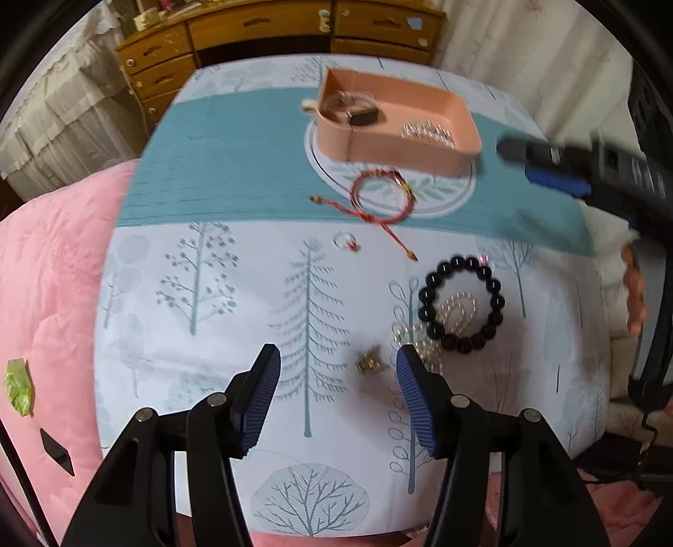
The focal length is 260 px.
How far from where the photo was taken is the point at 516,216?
0.24 metres

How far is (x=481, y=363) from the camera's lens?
197 millimetres

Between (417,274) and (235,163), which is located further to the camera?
(235,163)

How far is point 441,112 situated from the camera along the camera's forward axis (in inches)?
10.69

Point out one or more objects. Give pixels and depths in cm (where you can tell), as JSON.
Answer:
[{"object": "silvery chain", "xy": [427, 131]}, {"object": "red cord bracelet", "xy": [380, 197]}, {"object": "black bead bracelet", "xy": [461, 304]}, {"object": "dark little box", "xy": [363, 117], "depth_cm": 24.7}, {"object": "tree-print cloth", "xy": [218, 295], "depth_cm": 20.4}, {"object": "small gold trinket", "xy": [369, 362], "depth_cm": 19.5}]

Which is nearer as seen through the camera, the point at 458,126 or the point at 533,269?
the point at 533,269

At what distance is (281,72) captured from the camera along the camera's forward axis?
0.30 meters

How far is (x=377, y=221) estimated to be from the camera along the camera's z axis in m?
0.23

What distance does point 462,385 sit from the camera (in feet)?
0.63

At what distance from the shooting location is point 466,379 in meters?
0.19

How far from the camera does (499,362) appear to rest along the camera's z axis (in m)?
0.20

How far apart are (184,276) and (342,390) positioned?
0.556 feet

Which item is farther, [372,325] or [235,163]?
[235,163]

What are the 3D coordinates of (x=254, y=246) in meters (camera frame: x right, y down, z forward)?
(-0.070, -0.033, 0.217)

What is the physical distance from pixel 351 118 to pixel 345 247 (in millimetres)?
151

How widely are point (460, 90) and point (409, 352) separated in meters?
0.46

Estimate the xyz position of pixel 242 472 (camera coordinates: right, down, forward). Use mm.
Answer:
(-78, 156, 165)

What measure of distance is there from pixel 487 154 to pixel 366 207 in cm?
20.5
